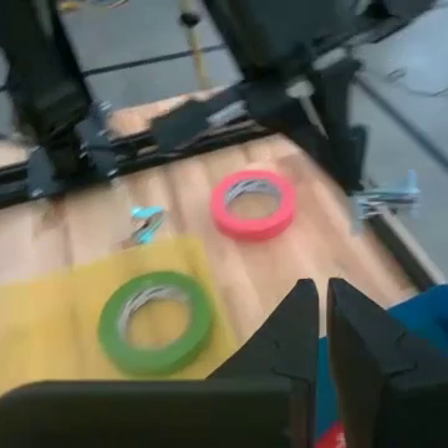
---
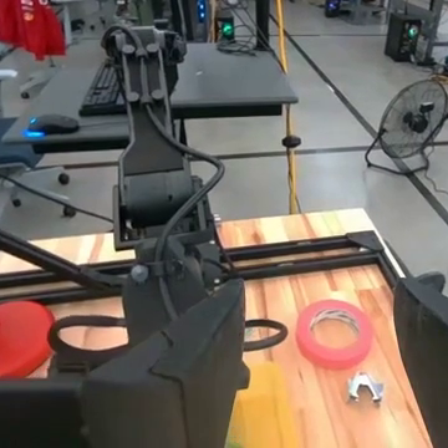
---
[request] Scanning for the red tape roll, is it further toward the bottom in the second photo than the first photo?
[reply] yes
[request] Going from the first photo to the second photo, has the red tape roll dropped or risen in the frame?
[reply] dropped
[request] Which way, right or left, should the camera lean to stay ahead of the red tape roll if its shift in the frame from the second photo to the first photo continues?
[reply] left
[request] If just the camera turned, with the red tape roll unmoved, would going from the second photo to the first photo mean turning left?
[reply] no
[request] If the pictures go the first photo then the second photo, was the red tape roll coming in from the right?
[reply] no
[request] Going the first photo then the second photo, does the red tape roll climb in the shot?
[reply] no
